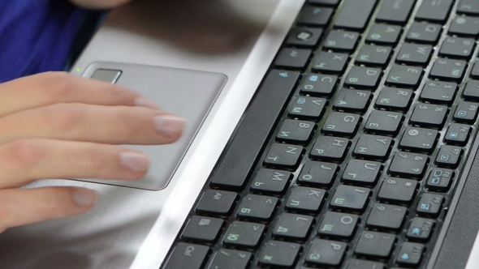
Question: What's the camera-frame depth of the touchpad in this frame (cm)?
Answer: 56 cm.

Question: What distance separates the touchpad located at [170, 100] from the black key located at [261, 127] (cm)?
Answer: 6 cm.

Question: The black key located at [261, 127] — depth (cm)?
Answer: 53 cm.

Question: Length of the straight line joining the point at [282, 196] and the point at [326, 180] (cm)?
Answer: 2 cm.

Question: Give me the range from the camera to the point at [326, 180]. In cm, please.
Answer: 49 cm.

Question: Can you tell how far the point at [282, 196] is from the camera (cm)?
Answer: 49 cm.

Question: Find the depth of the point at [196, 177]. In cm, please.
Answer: 52 cm.

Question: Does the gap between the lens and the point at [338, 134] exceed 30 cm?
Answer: Yep.

